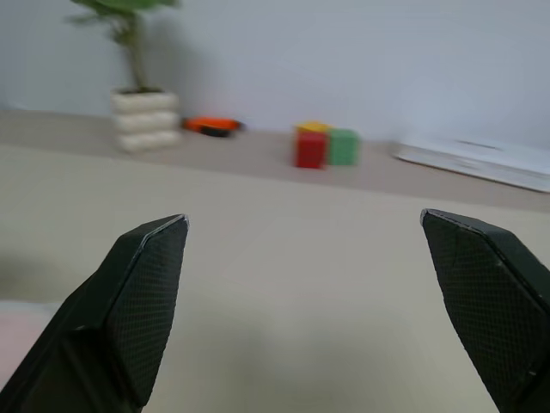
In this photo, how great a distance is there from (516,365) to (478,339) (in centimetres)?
1.2

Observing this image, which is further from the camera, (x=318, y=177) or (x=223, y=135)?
(x=223, y=135)

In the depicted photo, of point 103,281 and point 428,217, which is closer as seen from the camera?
point 103,281

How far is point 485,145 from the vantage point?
449mm

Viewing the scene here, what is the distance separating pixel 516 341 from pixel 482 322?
0.39 inches

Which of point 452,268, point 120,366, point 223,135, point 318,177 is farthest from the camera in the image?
point 223,135

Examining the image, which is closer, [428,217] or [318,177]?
[428,217]

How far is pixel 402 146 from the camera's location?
1.530 feet

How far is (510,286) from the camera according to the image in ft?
0.21

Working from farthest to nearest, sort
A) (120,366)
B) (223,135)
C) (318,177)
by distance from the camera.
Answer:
(223,135) → (318,177) → (120,366)

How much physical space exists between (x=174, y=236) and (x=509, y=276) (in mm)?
76

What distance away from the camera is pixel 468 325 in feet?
0.26

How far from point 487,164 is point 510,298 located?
42.0 cm

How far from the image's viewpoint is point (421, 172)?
440 millimetres

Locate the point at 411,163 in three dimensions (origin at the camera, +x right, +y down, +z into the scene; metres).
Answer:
(0.194, -0.060, 0.469)

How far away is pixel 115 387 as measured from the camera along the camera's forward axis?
0.06m

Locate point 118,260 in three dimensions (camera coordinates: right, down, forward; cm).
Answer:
(-3.1, 1.1, 6.8)

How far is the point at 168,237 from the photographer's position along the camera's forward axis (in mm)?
86

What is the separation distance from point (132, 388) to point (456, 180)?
44.5cm

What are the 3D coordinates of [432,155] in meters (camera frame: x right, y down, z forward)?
(0.215, -0.067, 0.447)

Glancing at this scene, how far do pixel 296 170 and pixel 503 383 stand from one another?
1.226 ft

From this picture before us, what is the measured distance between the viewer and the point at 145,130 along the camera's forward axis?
47.9 cm

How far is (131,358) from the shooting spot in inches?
2.49
